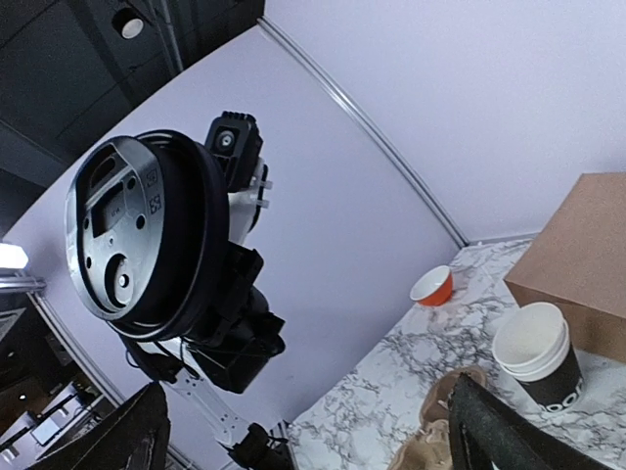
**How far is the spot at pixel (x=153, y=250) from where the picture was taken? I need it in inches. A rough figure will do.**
I'd estimate 4 in.

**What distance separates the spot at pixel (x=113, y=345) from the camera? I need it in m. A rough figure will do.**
The camera is 0.77 m from the spot at pixel (x=113, y=345).

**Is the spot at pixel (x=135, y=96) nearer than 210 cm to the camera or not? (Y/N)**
N

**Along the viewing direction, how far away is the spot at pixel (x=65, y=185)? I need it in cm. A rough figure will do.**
I'd estimate 78 cm.

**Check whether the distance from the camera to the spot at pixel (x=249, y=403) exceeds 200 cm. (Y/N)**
N

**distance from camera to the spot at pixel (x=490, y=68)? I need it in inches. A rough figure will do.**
Somewhere near 20 in.

